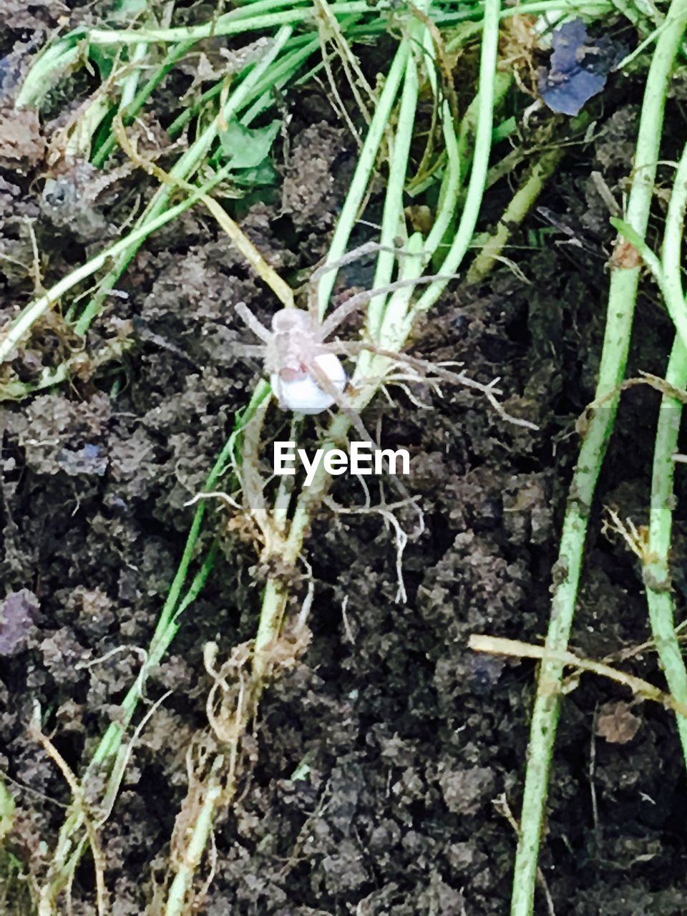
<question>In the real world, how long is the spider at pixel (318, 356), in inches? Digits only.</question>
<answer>1.4</answer>
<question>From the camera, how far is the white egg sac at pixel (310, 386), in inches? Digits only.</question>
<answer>6.5</answer>
